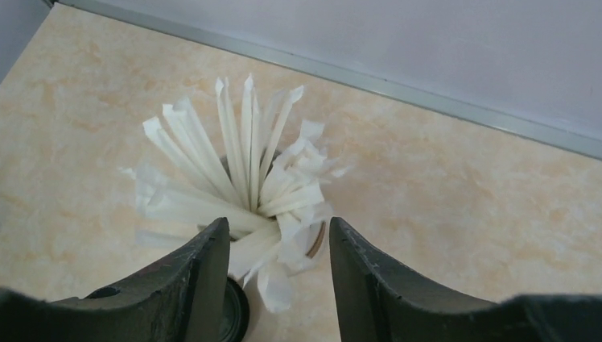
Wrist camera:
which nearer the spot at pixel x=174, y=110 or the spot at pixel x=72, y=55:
the spot at pixel x=174, y=110
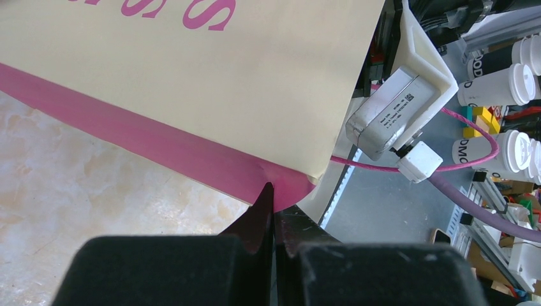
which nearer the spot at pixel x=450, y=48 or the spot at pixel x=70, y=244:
the spot at pixel x=70, y=244
